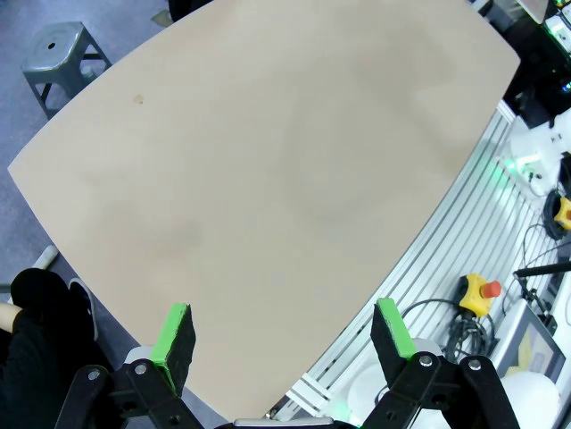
What's the distance to the grey stool near [62, 54] from the camera position?
a: 1.455 m
b: 0.898 m

b: 0.898 m

For my depth test, please say which of the red stop button near [482, 290] and the surface at [394, 395] is the farther object.
a: the red stop button near [482, 290]
b: the surface at [394, 395]

a: the red stop button near [482, 290]

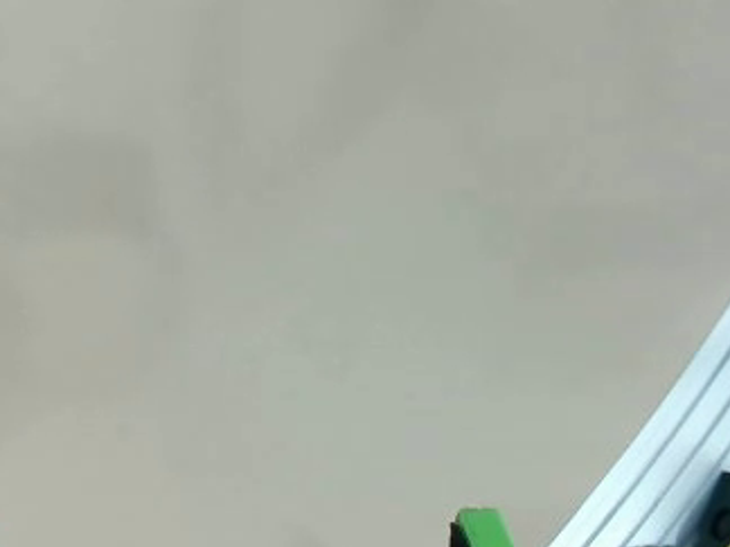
What's the distance to the surface at [122, 440] from the camera position?
a: 0.512 m
b: 0.178 m
c: 0.870 m
d: 0.302 m

d: 0.302 m

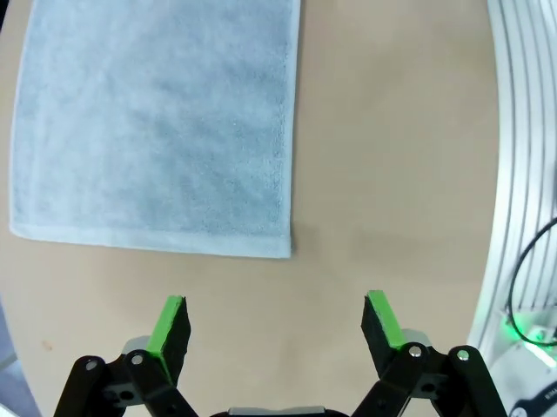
What's the distance to the towel near [157, 122] from the camera position?
a: 0.117 m
b: 0.026 m
c: 0.055 m
d: 0.250 m

d: 0.250 m

